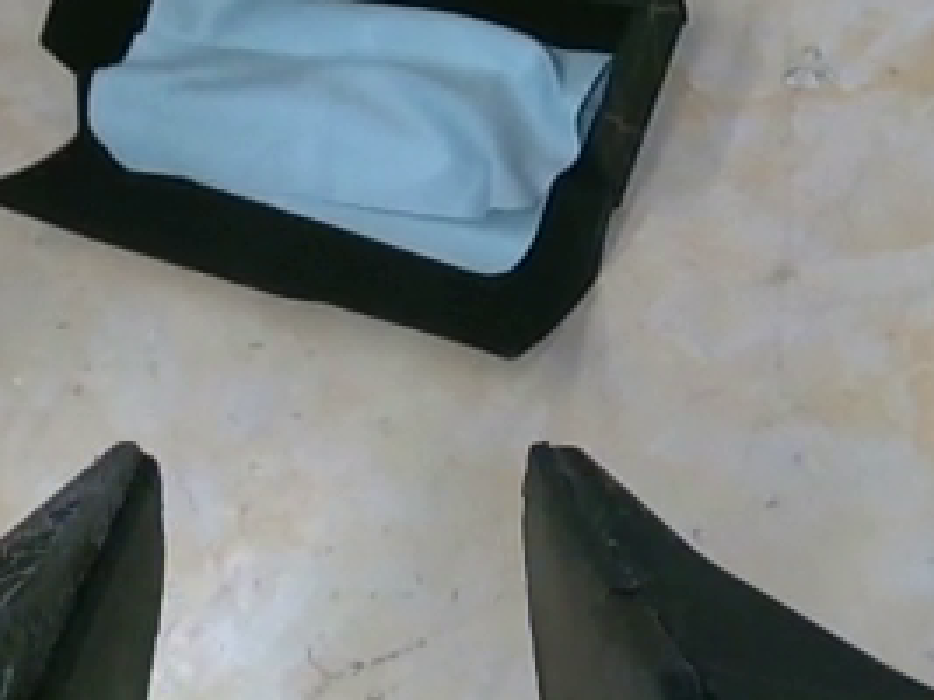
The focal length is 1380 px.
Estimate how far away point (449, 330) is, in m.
0.30
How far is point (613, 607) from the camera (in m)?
0.10
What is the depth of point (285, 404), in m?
0.34
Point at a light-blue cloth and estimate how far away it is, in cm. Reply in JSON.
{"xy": [421, 131], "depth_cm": 33.4}
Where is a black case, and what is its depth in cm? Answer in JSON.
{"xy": [582, 1], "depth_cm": 31.4}
